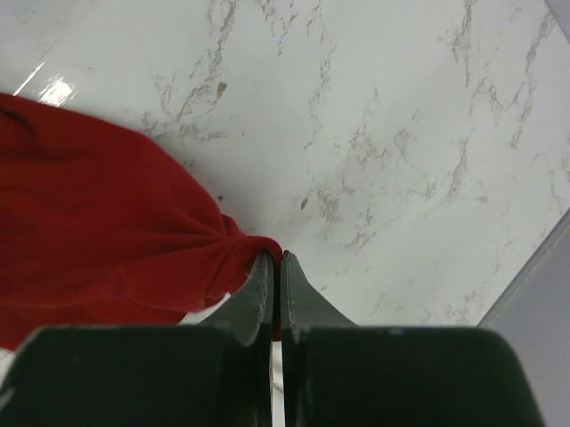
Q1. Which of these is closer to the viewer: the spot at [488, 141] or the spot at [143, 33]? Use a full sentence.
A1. In the comparison between the spot at [488, 141] and the spot at [143, 33], the closer to the camera is the spot at [143, 33].

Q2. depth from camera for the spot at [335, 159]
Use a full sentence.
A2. The spot at [335, 159] appears at a camera distance of 34.1 centimeters.

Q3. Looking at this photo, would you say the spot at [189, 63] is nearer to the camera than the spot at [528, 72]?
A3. yes

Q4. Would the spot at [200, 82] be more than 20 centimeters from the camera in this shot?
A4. yes

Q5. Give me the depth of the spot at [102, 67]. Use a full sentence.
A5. In camera coordinates, the spot at [102, 67] has a depth of 27.5 centimeters.

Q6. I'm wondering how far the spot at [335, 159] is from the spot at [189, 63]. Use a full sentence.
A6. A string stretched from the spot at [189, 63] to the spot at [335, 159] would measure 15.8 centimeters.

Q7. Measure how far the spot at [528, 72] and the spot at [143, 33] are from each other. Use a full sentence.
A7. The segment joining the spot at [528, 72] and the spot at [143, 33] has a length of 40.3 centimeters.

